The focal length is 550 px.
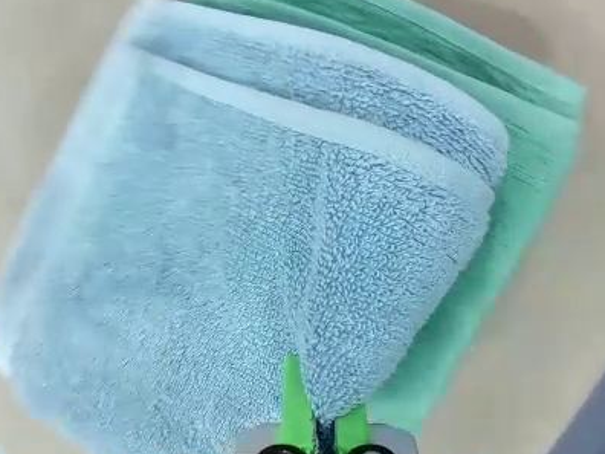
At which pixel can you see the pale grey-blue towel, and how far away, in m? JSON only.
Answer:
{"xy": [249, 240], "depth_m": 0.169}

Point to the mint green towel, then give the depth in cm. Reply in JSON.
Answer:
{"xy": [530, 194], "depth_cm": 18.7}

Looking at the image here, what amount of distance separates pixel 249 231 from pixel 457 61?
0.10m

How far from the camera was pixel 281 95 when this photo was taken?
17.3 cm

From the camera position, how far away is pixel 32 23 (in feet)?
0.83

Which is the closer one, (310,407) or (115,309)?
(310,407)

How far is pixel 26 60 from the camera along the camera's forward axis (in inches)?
10.23

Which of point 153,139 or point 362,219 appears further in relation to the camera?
point 153,139

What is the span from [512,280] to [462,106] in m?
0.10

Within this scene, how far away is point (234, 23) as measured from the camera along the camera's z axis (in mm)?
180

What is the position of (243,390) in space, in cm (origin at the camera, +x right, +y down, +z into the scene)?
(-2.0, 5.4, 17.6)

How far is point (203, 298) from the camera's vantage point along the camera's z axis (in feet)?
0.59

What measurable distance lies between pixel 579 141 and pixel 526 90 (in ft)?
0.15

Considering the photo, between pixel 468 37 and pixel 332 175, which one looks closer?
pixel 332 175

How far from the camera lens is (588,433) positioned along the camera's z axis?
1.27 meters

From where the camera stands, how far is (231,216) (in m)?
0.17

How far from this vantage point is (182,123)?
0.18 m

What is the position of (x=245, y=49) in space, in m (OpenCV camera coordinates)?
(-0.019, -0.058, 0.176)

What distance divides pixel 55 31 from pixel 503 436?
314 millimetres
